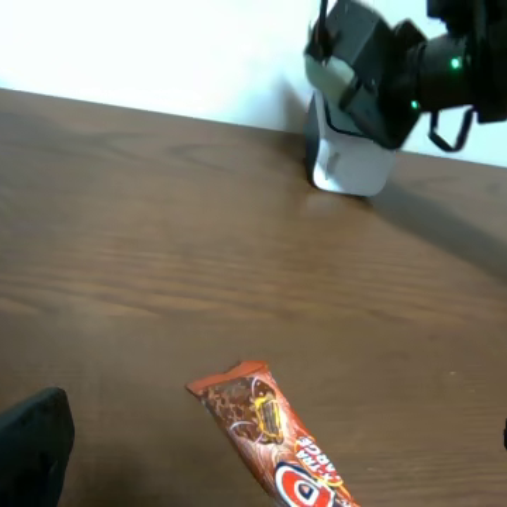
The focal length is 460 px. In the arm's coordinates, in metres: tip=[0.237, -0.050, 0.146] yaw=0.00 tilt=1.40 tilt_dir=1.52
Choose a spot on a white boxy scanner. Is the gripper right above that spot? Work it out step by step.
White boxy scanner: pixel (347, 158)
Going straight down, the gripper lands: below the image
Error right in the image: about 0.097 m
Error up in the image: about 0.404 m
Image right, in the arm's axes = (cos(yaw), sin(yaw)) = (cos(0.00), sin(0.00)) = (1.000, 0.000)
Image up, in the arm's axes = (-sin(yaw), cos(yaw)) = (0.000, 1.000)
Move = error right * image right + error up * image up = 0.097 * (1.000, 0.000) + 0.404 * (0.000, 1.000) = (0.097, 0.404) m
Target = tip + move = (0.237, -0.050) + (0.097, 0.404) = (0.334, 0.354) m
Distance to move = sqrt(0.097^2 + 0.404^2) = 0.415 m
Lined up (within 0.02 m)? 0.415 >= 0.02, so no
